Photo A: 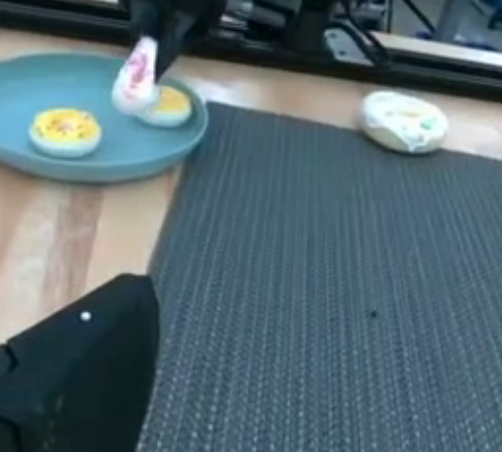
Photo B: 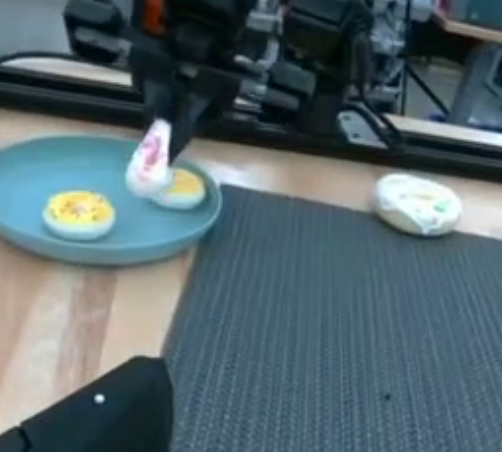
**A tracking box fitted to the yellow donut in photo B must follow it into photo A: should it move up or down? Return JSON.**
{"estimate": "up"}

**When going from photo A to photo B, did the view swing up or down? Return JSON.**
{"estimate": "up"}

